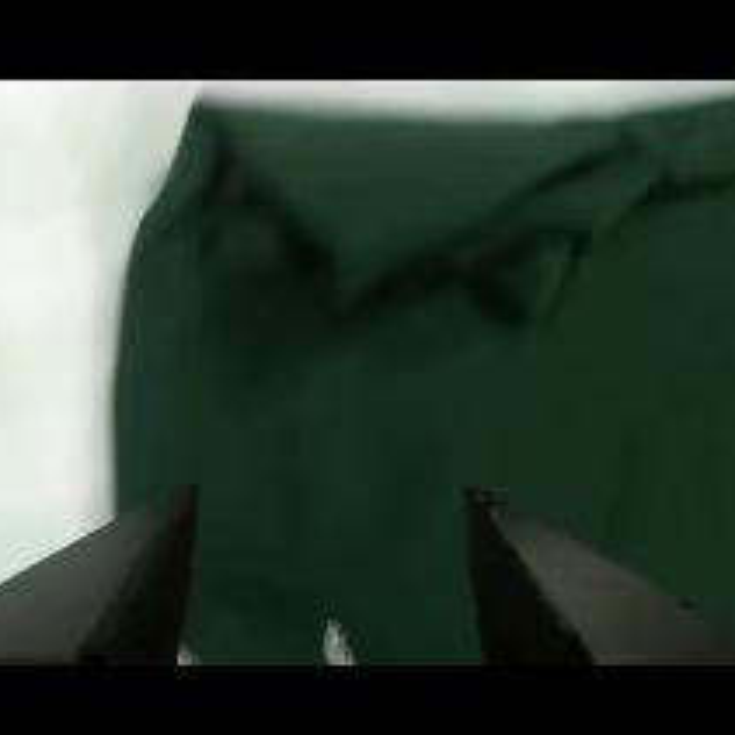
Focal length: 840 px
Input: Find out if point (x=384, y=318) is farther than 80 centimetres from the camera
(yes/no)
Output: No
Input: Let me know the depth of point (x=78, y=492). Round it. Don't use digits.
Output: Thirty centimetres
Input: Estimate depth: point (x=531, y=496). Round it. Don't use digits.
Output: Thirty-four centimetres
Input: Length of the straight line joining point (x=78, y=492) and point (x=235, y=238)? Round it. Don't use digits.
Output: Eleven centimetres
